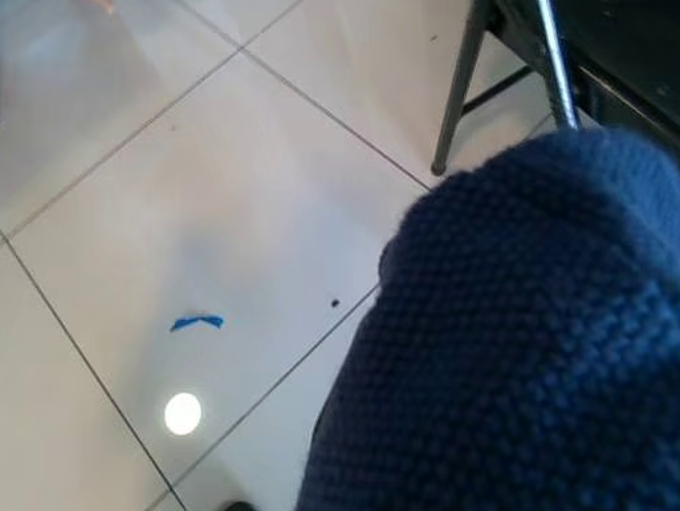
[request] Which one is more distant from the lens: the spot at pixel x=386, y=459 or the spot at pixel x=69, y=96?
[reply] The spot at pixel x=69, y=96
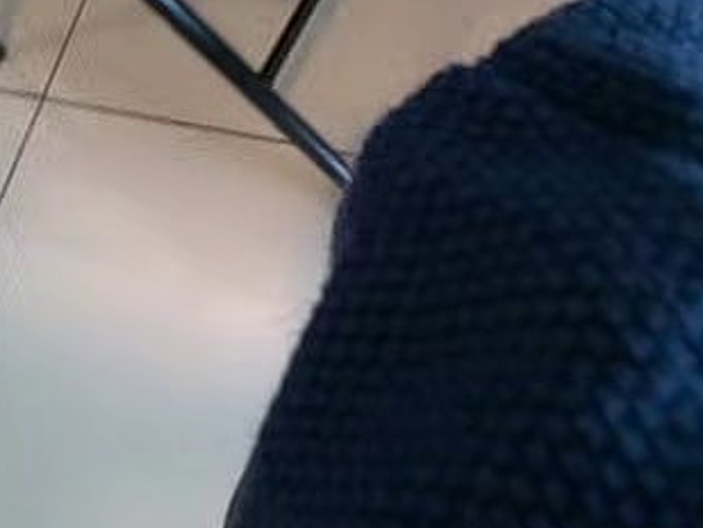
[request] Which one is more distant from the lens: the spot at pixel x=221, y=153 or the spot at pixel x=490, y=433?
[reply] The spot at pixel x=221, y=153
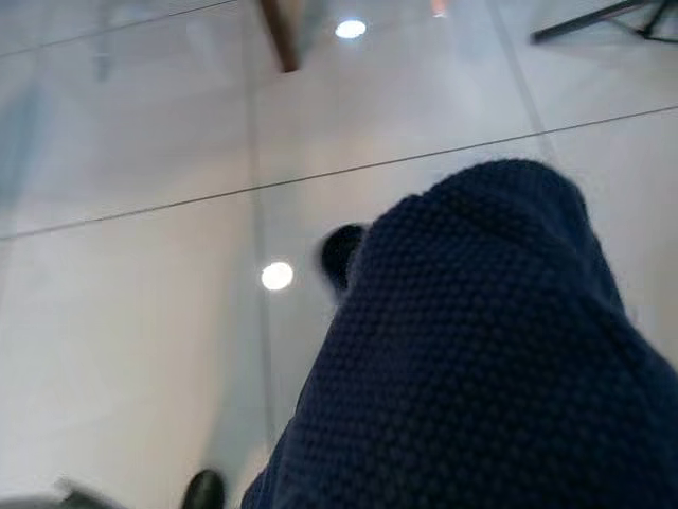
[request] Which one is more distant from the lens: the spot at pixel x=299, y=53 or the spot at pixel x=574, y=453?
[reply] The spot at pixel x=299, y=53
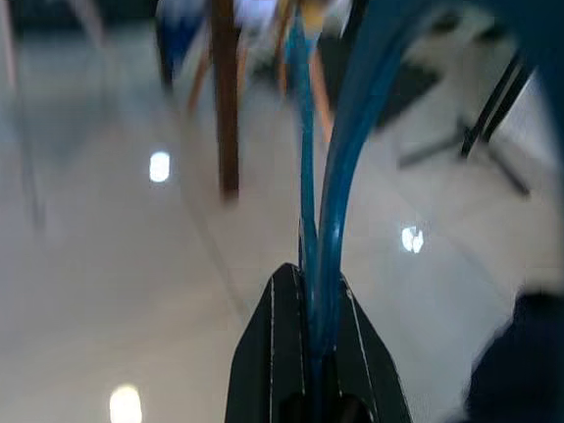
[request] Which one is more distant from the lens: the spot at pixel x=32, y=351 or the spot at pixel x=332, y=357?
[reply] The spot at pixel x=32, y=351
